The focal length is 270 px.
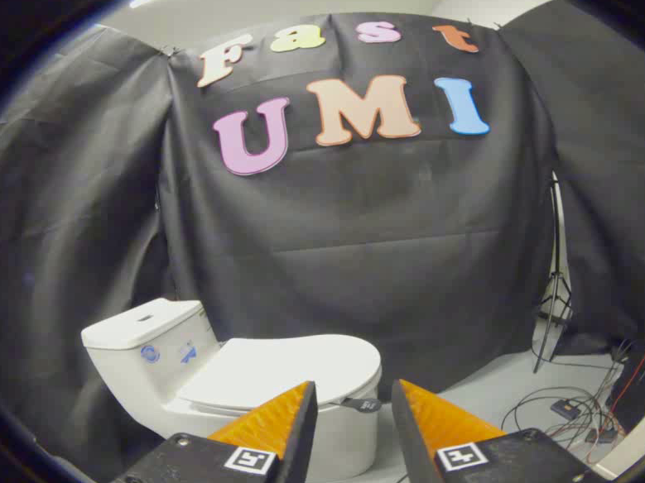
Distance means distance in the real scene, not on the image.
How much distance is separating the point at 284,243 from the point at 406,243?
0.440 meters

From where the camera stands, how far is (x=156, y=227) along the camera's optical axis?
90.6cm

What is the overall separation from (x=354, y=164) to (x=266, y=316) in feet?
2.415

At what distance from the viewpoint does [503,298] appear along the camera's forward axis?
3.017 feet

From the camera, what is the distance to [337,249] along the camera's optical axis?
37.24 inches

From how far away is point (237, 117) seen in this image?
3.071 ft

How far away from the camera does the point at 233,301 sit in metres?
1.015

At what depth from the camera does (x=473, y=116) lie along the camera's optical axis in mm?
831

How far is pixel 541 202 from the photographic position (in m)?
0.883

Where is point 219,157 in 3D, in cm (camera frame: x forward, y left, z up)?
(97.7, 42.5, 39.5)

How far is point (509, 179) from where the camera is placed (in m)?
0.832

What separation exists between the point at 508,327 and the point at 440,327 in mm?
389

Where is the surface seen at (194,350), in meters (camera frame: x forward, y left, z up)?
(0.466, 0.277, -0.248)

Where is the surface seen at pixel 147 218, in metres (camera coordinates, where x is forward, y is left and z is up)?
(0.857, 0.677, 0.118)

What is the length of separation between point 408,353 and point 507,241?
2.207ft

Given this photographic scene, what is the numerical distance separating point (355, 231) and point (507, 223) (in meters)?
0.605

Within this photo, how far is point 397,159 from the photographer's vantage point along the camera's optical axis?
0.898 meters

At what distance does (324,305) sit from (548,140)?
1371 mm
